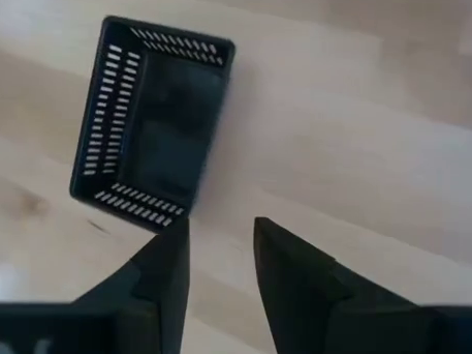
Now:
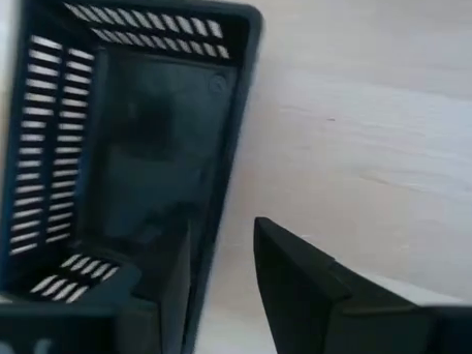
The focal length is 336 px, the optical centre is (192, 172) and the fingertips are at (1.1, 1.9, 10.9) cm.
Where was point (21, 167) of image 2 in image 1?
[94, 121]
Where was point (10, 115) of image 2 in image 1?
[93, 90]
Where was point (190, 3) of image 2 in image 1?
[198, 35]
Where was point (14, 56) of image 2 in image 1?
[100, 57]
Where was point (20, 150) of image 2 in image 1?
[95, 111]
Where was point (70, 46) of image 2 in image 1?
[129, 50]
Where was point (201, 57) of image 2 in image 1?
[206, 62]
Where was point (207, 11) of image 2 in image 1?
[206, 40]
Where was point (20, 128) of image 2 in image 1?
[97, 99]
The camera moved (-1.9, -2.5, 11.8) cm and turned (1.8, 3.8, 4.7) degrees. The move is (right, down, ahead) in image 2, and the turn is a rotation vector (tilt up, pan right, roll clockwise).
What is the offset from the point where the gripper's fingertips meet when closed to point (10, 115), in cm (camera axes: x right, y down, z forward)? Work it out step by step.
Match in image 1: (93, 90)
Lens distortion: small
Without the rotation = (93, 90) rotated by (-1.8, -3.8, -4.7) degrees = (63, 109)
Parallax in x = 63 - 10 = 53 px
Pixels from centre = 63 - 192 = -129 px
Depth = (focal length * move right - pixels from centre * move ahead) / parallax = (336 * (-1.9) - (-129) * 11.8) / 53 = (-638.4 - (-1522.2)) / 53 = 883.8 / 53 = 16.7 cm
Right of the camera = (x - centre x) * depth / focal length = (10 - 192) * 16.7 / 336 = -9.0 cm
Down from the camera = (y - centre y) * depth / focal length = (115 - 172) * 16.7 / 336 = -2.8 cm
Offset = (right, down, depth) - fingertips = (-9.0, -2.8, 16.7) - (1.1, 1.9, 10.9) = (-10.1, -4.7, 5.8) cm
Would closing now pinch that exact spot? no
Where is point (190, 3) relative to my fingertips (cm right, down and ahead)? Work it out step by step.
Match in image 1: (198, 35)
Lens distortion: small
Without the rotation = (198, 35) rotated by (-1.8, -3.8, -4.7) degrees = (165, 48)
Parallax in y = 48 - 3 = 45 px
Pixels from centre = 48 - 172 = -124 px
Depth = (focal length * move down - pixels from centre * move ahead) / parallax = (336 * (-2.5) - (-124) * 11.8) / 45 = (-840 - (-1463.2)) / 45 = 623.2 / 45 = 13.8 cm
Right of the camera = (x - centre x) * depth / focal length = (190 - 192) * 13.8 / 336 = -0.1 cm
Down from the camera = (y - centre y) * depth / focal length = (3 - 172) * 13.8 / 336 = -6.9 cm
Offset = (right, down, depth) - fingertips = (-0.1, -6.9, 13.8) - (1.1, 1.9, 10.9) = (-1.2, -8.8, 2.9) cm
Would closing now pinch that exact spot? no
